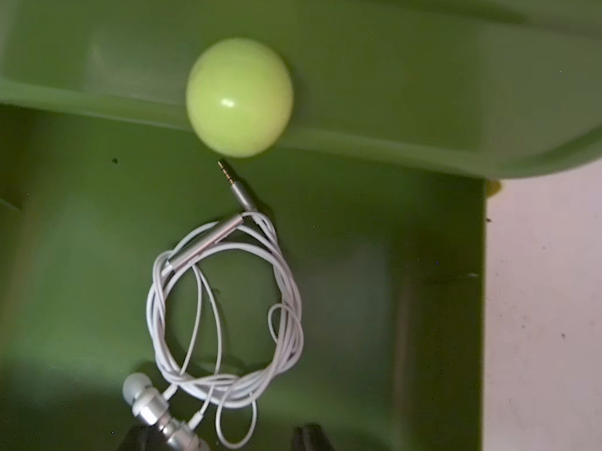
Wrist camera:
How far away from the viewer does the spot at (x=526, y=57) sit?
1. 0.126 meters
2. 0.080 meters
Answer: 2.
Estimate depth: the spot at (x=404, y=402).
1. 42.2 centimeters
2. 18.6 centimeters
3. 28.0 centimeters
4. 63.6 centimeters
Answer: 2.
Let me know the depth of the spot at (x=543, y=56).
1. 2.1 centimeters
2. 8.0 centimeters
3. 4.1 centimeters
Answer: 2.
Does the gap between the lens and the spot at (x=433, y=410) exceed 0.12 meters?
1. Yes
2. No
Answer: 1.
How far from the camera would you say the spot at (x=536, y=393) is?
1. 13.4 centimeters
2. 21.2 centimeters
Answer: 2.
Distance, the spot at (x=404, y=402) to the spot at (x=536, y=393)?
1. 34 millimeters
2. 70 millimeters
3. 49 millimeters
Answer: 2.
